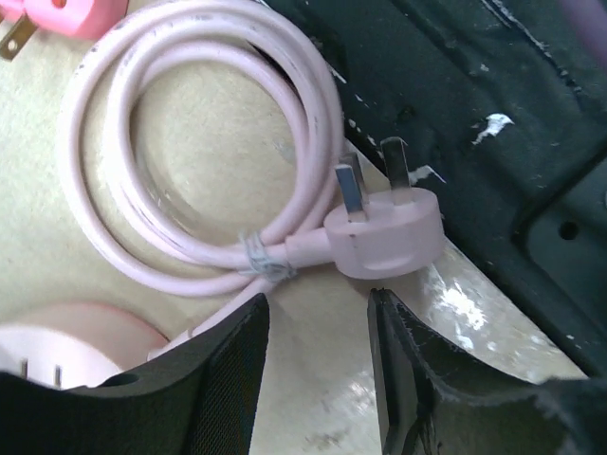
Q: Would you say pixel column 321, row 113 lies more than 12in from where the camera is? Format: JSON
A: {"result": false}
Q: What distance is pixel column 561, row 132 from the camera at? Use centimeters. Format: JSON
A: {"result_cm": 12.9}
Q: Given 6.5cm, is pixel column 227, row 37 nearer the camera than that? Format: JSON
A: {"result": false}
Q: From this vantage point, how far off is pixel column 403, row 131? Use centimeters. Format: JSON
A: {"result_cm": 14.0}
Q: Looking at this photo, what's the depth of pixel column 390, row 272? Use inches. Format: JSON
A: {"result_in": 4.9}
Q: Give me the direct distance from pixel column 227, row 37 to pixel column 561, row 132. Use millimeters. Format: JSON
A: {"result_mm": 121}
